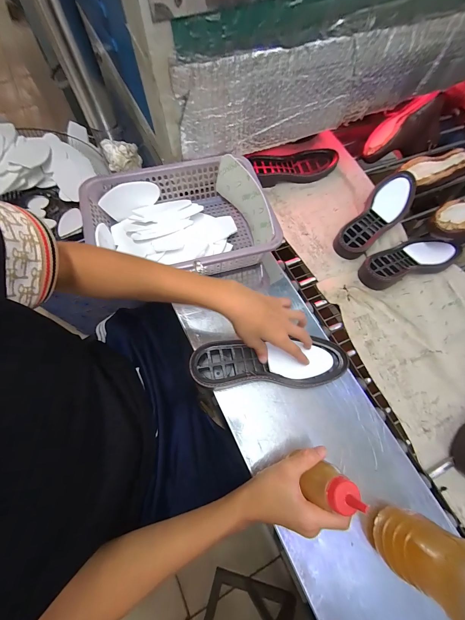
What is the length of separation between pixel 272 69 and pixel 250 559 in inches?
55.41

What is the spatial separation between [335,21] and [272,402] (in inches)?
24.77

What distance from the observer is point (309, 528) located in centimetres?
25.6

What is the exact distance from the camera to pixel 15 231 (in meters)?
0.231

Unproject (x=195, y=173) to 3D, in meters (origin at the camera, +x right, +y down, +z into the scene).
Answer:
(-0.072, -0.266, 0.520)

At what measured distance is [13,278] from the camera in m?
0.228

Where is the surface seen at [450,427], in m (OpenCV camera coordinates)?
(0.382, 0.209, 0.398)

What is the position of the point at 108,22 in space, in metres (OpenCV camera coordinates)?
(-0.248, -0.569, 0.554)

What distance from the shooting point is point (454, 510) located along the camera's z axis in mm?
340

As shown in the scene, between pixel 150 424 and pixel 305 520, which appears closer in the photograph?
pixel 305 520

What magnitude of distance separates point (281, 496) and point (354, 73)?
2.395 ft

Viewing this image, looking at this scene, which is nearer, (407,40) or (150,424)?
(150,424)

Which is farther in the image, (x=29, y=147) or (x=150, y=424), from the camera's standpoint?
(x=29, y=147)

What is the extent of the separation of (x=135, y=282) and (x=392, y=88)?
68.2 cm

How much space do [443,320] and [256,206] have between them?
17.35 inches

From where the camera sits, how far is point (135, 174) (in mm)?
491

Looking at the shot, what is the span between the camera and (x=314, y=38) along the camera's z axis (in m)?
0.444

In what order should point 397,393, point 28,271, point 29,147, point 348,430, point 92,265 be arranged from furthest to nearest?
point 29,147 → point 397,393 → point 348,430 → point 92,265 → point 28,271

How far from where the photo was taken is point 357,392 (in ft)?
1.303

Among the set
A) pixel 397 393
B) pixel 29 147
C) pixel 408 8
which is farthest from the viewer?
pixel 29 147

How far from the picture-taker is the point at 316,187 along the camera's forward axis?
2.107 feet

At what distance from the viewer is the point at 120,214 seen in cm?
52.4

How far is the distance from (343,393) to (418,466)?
0.526ft
